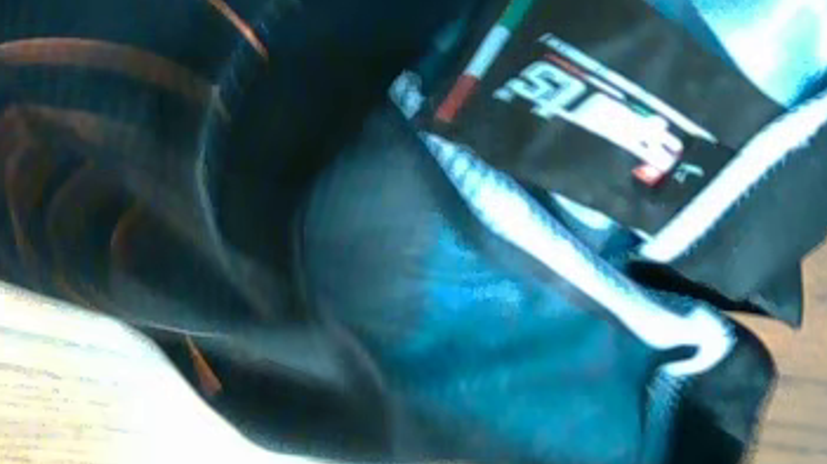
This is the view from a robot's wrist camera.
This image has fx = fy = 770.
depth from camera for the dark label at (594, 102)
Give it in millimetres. around 113 mm
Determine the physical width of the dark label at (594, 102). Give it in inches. around 1.2 in
